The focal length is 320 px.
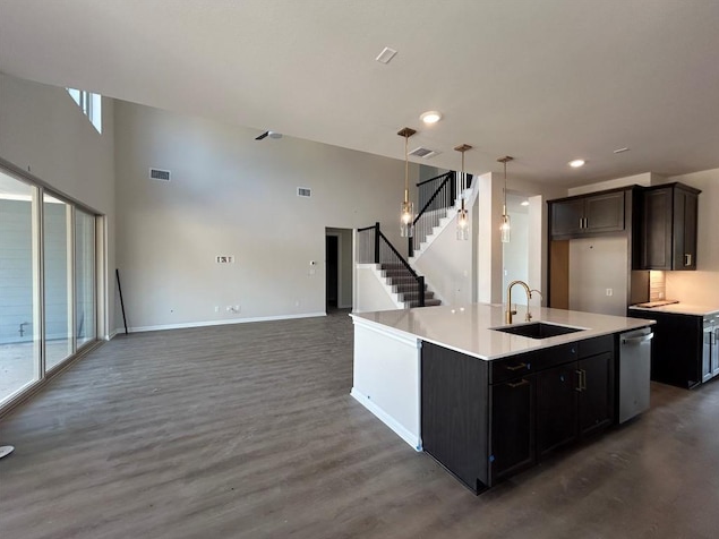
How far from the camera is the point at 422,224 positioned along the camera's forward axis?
26.8ft

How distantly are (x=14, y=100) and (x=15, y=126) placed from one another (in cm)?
22

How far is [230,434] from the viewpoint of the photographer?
2570 millimetres

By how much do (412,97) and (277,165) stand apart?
232 inches

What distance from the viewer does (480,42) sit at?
6.16 feet

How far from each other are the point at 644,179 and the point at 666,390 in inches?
112

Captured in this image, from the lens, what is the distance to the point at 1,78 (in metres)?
2.68

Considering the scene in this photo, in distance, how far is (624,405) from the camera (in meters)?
2.64

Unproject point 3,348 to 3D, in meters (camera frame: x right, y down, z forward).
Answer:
(-3.44, 0.76, 3.06)

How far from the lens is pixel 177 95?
2.52 metres

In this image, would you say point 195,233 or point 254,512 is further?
point 195,233

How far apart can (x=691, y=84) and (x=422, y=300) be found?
181 inches

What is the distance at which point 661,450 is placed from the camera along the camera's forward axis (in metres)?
2.35

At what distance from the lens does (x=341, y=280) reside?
32.5 ft

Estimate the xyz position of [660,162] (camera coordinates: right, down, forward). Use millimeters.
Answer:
(3843, -1364, 4025)

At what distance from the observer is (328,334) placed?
6.14 m

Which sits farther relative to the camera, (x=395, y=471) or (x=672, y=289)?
(x=672, y=289)

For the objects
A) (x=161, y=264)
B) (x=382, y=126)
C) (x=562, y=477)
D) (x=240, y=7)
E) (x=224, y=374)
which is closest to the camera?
(x=240, y=7)

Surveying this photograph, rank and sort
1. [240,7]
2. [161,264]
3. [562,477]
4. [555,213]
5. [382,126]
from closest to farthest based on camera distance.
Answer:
[240,7], [562,477], [382,126], [555,213], [161,264]

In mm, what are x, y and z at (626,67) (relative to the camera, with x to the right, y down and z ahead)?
(1771, -1339, 2091)

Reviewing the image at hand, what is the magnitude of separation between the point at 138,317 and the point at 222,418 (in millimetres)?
4869

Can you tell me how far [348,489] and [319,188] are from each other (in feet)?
24.0

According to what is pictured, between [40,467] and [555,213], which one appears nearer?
[40,467]
